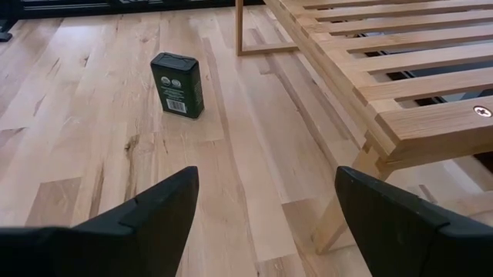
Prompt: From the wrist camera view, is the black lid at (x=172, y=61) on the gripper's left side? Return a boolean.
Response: True

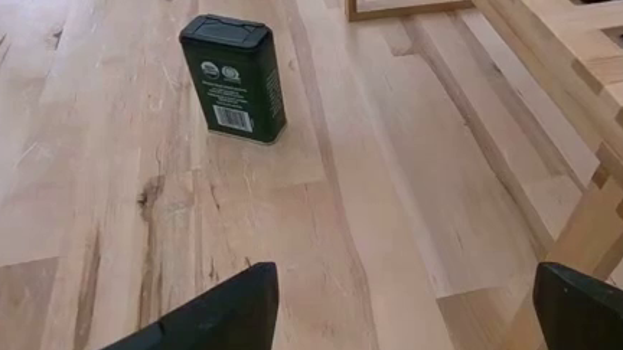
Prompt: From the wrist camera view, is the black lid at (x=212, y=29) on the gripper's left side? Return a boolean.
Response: True

